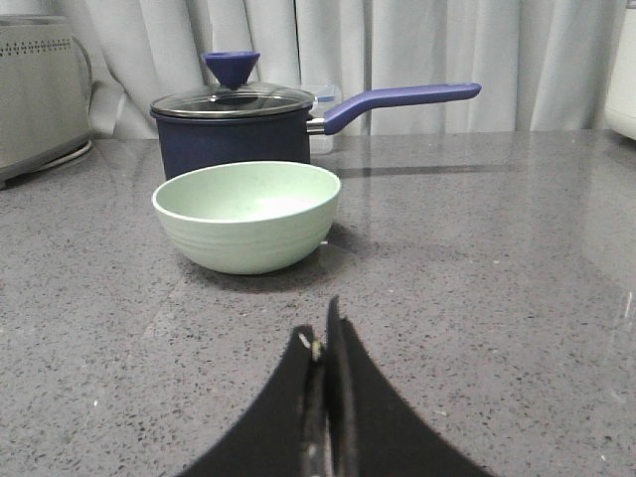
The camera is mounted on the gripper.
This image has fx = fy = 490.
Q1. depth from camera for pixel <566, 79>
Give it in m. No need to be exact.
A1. It's about 0.69 m away.

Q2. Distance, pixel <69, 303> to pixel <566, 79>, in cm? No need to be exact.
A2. Around 68 cm.

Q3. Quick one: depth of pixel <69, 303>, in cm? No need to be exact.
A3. The camera is 33 cm from pixel <69, 303>.

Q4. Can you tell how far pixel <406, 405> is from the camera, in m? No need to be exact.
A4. Its depth is about 0.08 m.

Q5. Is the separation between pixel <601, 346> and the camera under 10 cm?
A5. no

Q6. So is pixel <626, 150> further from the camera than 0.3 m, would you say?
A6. yes

